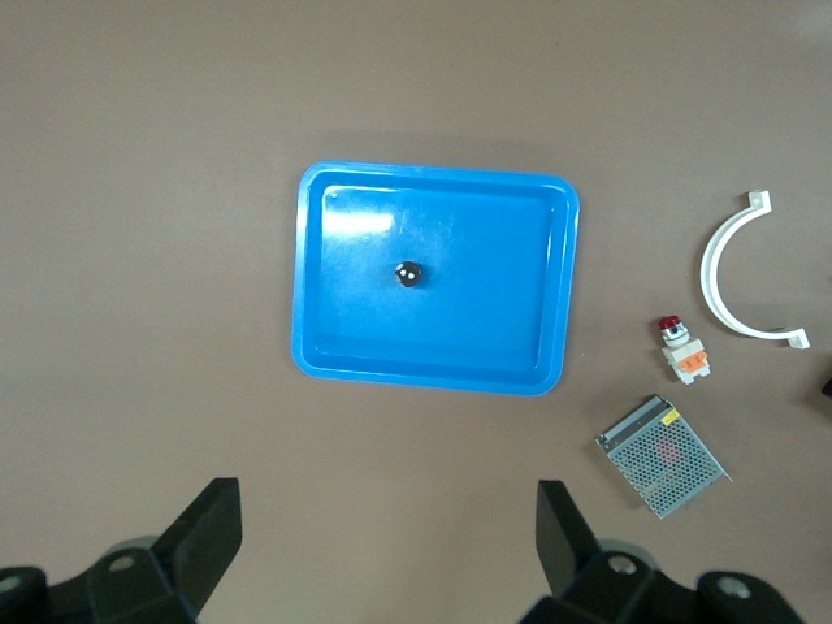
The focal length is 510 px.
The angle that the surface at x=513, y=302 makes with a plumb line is 89°.
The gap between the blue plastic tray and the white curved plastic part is 16 cm.
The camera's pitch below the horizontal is 83°.
